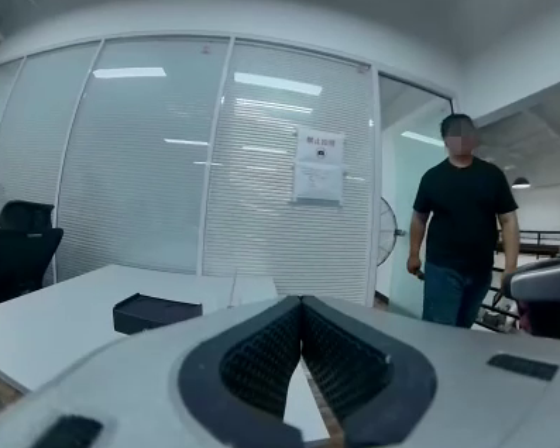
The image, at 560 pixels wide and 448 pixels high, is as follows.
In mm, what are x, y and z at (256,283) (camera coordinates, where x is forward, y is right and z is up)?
(1169, -132, -330)

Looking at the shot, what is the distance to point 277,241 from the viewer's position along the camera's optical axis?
1.305 m

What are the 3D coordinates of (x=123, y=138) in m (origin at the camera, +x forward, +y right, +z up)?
(1.149, -1.024, 0.515)

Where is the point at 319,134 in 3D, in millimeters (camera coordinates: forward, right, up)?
(1304, 258, 591)

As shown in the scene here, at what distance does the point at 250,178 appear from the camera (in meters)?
1.267

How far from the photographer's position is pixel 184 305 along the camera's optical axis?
2.210 ft

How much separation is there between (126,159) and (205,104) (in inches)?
24.24

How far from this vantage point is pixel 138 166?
1176 millimetres

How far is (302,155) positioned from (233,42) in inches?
39.03

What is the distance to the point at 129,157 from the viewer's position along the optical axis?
116.3cm

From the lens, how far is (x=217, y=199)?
1.247 m

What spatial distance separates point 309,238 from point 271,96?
97.7 centimetres

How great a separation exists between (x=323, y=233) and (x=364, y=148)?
670 mm

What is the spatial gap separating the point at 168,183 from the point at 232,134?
19.40 inches

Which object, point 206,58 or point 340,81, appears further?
point 340,81

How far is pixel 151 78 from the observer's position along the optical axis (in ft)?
3.764

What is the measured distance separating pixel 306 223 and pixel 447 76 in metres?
2.141

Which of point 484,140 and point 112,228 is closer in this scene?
point 112,228

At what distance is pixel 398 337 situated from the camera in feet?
0.211

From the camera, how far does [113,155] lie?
114.8 centimetres
